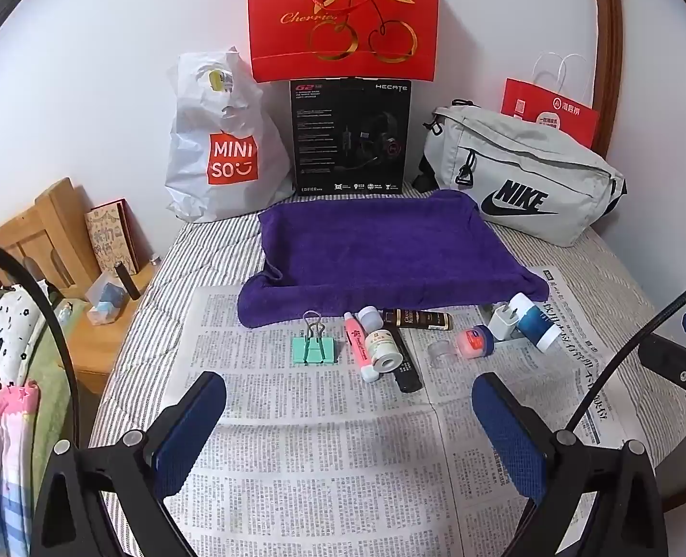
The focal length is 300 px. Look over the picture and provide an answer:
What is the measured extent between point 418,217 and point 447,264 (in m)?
0.119

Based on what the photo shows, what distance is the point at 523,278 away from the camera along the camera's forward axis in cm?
33.3

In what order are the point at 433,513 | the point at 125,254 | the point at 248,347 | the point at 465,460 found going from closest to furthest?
the point at 433,513 → the point at 465,460 → the point at 248,347 → the point at 125,254

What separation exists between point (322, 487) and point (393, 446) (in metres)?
0.070

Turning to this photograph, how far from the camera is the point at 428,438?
0.735 ft

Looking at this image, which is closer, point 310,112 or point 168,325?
point 168,325

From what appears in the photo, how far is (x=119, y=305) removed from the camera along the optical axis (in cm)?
57.1

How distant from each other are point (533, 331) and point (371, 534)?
0.271 metres

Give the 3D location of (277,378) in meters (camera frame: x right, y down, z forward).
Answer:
(-0.067, 0.100, 0.280)

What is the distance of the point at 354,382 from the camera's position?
10.87 inches

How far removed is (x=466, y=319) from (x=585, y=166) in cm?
37.5

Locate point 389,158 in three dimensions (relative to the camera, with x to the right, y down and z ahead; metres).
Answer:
(0.087, -0.229, 0.524)

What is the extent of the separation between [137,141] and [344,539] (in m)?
0.817

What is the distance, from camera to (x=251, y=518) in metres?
0.172

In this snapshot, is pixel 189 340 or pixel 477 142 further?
pixel 477 142

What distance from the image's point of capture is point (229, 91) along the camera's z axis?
324 millimetres

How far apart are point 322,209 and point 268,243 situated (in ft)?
0.405

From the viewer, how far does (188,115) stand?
366 millimetres

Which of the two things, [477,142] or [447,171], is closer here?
[477,142]

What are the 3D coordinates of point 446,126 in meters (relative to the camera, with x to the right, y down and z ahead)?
(0.183, -0.273, 0.455)

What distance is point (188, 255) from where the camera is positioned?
44.2cm

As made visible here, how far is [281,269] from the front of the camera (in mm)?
387

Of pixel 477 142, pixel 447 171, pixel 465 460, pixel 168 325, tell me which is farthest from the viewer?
pixel 447 171
